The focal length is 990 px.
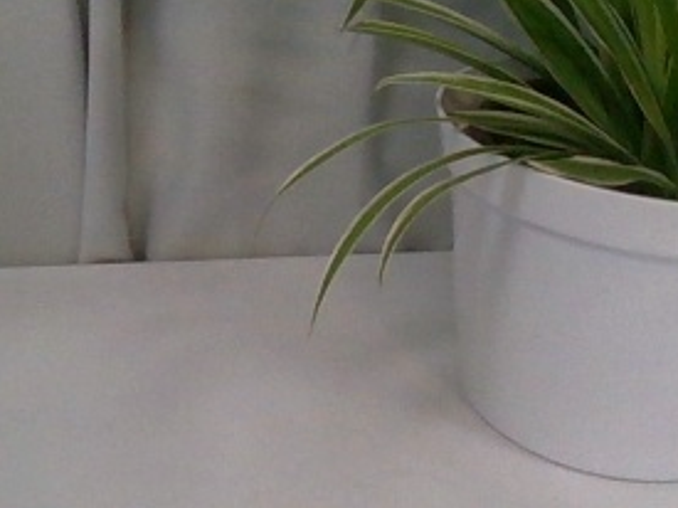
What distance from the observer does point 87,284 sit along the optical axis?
52.4 cm

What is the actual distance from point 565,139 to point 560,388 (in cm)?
9.4

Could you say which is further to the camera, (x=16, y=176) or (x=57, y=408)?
(x=16, y=176)

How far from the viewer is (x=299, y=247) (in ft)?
1.831

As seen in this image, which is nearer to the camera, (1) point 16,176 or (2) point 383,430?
(2) point 383,430

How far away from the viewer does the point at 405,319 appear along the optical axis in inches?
19.74

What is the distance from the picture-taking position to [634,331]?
1.152ft

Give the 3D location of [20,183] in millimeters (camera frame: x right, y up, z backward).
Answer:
(-167, 37, -509)

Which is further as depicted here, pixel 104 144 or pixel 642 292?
pixel 104 144

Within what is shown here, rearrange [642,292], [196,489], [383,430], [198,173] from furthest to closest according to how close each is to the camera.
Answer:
[198,173] > [383,430] > [196,489] > [642,292]

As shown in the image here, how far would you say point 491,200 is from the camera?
356 millimetres

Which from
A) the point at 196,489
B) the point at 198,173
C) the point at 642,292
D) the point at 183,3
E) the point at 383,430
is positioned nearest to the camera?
the point at 642,292

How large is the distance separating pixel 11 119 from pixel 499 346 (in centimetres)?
26.7

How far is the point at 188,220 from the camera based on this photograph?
53.9 centimetres

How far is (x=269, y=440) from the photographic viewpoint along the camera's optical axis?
0.408 m

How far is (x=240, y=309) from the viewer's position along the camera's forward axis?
19.86 inches

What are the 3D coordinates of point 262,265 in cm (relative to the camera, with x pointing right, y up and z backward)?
(-4.3, -0.7, -55.0)

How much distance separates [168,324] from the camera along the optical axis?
1.607 ft

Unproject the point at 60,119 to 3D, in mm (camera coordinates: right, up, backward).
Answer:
(-140, 67, -490)

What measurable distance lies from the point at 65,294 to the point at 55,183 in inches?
2.31

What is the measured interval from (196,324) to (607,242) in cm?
22.9

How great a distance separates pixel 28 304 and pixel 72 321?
3.2cm

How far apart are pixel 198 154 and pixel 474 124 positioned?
0.191 metres
